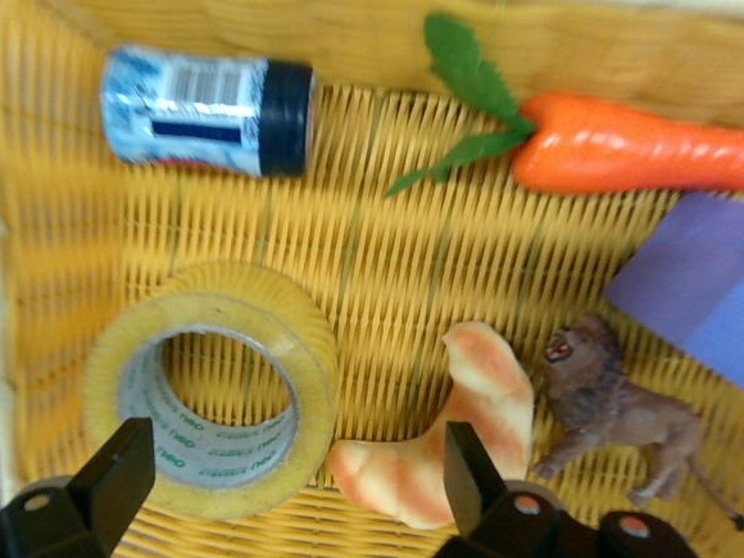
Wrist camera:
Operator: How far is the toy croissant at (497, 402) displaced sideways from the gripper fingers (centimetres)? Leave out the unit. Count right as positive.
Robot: 8.6
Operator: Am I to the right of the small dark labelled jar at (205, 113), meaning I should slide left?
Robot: Yes
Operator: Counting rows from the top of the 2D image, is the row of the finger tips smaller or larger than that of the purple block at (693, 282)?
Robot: Larger
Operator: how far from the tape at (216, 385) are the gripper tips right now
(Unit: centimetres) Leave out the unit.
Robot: 12.2
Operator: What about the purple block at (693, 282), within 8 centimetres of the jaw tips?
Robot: No
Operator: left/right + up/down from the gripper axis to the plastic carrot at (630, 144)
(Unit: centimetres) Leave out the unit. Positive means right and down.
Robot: (13.1, -9.9)
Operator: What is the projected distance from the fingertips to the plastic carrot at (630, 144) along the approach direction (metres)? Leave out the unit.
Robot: 0.047
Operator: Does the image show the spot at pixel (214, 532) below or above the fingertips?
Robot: Below
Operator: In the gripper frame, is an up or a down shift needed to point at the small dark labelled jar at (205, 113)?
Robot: up
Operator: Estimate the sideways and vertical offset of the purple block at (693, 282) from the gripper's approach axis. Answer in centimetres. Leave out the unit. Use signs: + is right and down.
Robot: (15.4, -4.3)
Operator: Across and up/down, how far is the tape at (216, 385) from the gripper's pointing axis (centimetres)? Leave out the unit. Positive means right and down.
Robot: (-5.4, 2.6)
